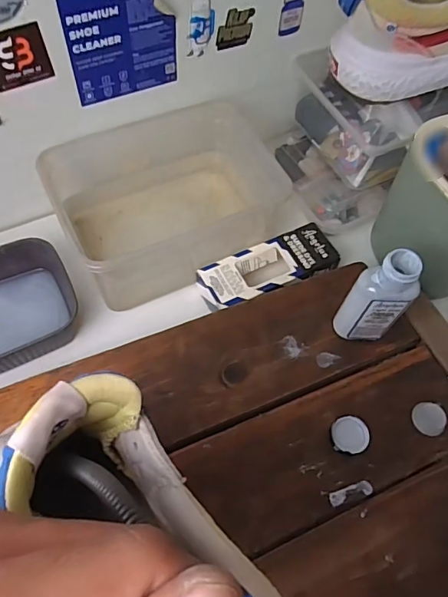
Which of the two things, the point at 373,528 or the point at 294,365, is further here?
the point at 294,365

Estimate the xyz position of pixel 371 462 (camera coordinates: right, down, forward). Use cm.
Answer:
(11.8, 13.1, 37.2)

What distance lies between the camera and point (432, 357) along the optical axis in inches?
16.50

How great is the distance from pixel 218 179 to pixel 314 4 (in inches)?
7.95

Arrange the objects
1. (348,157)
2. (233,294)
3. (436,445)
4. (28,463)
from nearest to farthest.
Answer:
(28,463) < (436,445) < (233,294) < (348,157)

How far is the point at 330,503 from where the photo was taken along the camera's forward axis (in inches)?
13.99

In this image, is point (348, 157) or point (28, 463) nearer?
point (28, 463)

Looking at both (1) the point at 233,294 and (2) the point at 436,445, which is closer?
(2) the point at 436,445

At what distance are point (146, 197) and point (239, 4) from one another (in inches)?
8.37

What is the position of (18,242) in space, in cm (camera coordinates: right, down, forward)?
(-19.6, -5.3, 44.2)

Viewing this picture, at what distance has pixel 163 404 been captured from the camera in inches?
15.08

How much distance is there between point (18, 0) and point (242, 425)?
369mm

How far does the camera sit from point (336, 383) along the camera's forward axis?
1.322 feet

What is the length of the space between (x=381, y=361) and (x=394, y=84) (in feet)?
0.89

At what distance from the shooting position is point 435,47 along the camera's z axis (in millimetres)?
438

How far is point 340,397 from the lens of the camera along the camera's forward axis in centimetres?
39.5

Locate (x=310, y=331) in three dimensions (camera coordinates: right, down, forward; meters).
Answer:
(0.079, 0.030, 0.424)

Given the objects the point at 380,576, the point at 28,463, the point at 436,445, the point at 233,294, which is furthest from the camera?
the point at 233,294

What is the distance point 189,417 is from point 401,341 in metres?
0.21

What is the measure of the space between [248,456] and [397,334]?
7.05 inches

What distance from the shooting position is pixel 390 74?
44.8cm

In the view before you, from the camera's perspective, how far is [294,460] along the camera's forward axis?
0.37 metres

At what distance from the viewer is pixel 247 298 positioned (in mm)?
447
